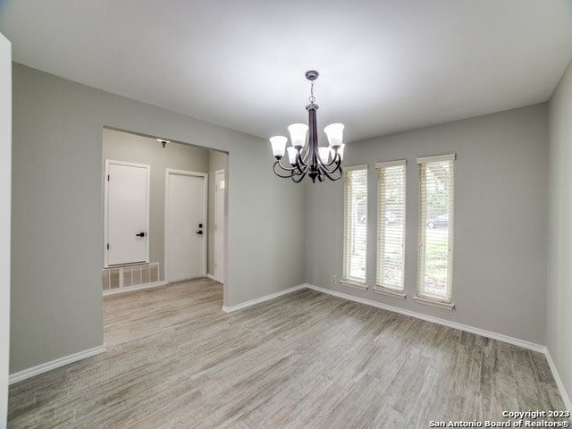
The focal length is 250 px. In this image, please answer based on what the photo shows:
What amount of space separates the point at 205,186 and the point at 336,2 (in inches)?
176

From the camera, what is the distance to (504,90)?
237 cm

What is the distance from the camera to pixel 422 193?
11.1 ft

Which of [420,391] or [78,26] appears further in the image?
[420,391]

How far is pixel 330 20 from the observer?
1.52 m

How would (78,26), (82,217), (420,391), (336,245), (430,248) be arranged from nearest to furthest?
(78,26) < (420,391) < (82,217) < (430,248) < (336,245)

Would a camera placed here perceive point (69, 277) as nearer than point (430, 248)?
Yes

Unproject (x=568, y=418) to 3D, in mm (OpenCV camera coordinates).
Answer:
(1987, 1434, 1742)

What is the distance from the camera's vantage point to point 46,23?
1.61 meters

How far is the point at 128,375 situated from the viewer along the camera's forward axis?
215cm

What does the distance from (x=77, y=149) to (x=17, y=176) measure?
0.49 m

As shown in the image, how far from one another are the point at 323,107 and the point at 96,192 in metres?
2.52

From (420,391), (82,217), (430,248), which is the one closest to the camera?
(420,391)

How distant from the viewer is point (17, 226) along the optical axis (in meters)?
2.04

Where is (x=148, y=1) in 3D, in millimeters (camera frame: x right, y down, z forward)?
(-781, -1213, 1412)

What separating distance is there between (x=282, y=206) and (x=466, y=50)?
3107 millimetres

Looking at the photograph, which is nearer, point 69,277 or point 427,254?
point 69,277

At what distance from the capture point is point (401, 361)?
2400 mm

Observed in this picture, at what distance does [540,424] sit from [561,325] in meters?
0.84

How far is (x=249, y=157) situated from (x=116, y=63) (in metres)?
2.02

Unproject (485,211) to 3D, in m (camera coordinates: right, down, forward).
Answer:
(2.35, -0.04, 2.91)

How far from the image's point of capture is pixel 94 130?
8.05 feet

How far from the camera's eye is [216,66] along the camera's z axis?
2.04 meters
